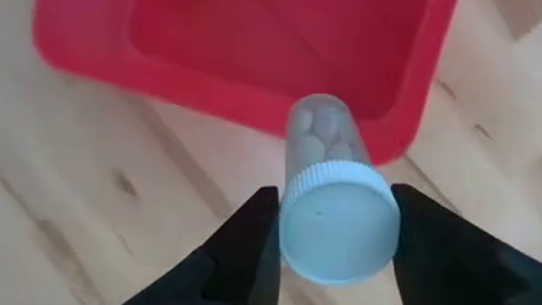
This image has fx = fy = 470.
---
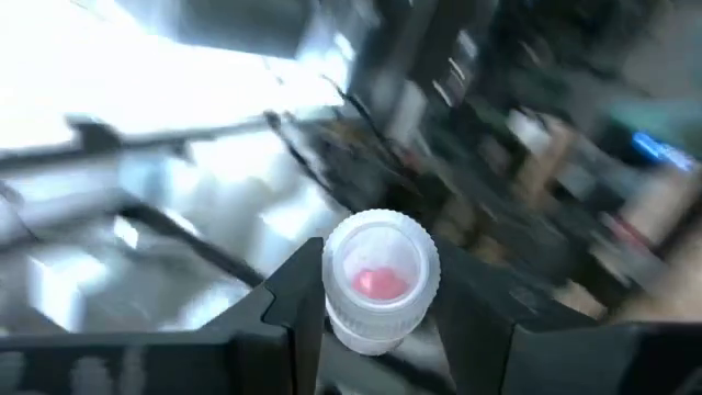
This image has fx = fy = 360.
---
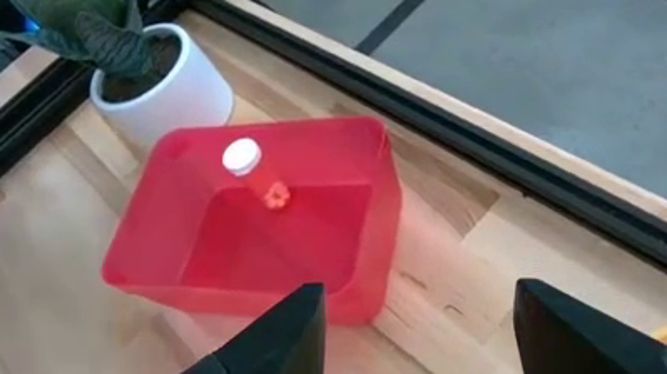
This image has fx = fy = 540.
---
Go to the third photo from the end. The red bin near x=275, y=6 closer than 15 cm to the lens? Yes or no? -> No
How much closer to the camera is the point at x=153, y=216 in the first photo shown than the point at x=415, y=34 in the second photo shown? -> 264.2 cm
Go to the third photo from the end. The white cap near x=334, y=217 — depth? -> 9.5 cm
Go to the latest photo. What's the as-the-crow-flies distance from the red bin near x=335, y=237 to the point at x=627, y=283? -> 19.4 cm
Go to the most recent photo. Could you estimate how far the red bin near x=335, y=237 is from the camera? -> 39.3 cm
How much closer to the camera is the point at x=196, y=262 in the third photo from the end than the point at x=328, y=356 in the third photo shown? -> 27.3 cm
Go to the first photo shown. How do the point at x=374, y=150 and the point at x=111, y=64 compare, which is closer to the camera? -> The point at x=374, y=150
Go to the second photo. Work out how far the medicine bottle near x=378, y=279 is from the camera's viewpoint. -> 9.2 cm
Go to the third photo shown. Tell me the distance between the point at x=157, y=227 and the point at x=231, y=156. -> 8.2 cm
